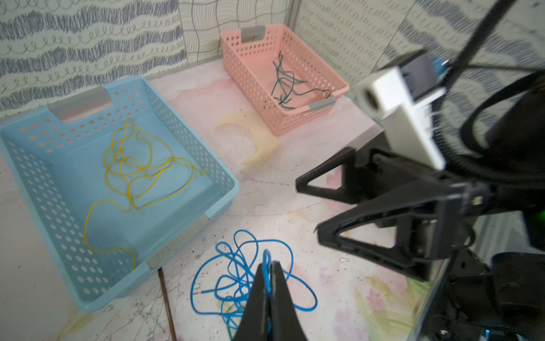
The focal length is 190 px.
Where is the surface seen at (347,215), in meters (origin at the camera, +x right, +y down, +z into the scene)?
(0.057, 0.033, 0.138)

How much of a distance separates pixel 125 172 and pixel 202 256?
0.657 feet

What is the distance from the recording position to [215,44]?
0.565 meters

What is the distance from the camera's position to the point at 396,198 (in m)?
0.131

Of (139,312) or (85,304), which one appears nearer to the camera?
(85,304)

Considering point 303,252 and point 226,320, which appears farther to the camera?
point 303,252

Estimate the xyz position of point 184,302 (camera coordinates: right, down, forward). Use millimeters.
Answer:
(-121, 183, 273)

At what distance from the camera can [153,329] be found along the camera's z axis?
0.834 ft

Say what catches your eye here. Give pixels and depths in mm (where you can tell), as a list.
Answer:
- blue basket (59, 207): 271 mm
- pink basket (250, 68)
- blue cable (236, 297)

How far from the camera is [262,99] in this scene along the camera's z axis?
1.416ft

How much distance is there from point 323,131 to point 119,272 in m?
0.472

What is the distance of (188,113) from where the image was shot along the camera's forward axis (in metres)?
0.443

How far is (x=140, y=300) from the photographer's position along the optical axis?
0.872 feet

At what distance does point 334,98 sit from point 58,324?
56.4 centimetres

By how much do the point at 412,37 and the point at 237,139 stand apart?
19.13 inches

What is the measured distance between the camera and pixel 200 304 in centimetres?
27.5

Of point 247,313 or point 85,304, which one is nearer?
point 247,313

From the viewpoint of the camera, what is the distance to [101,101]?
0.337m
